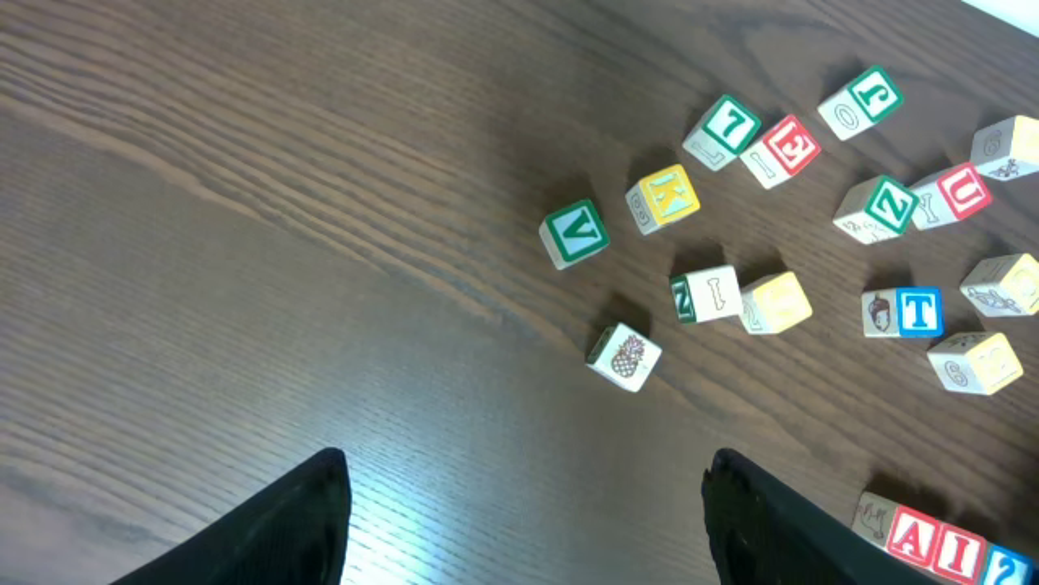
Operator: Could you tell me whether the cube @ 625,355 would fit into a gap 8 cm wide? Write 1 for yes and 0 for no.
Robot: 1
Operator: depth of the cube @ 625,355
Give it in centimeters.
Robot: about 30.4 cm
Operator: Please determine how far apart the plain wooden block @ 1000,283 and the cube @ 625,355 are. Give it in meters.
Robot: about 0.250 m
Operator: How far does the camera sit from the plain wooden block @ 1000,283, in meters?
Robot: about 0.332 m
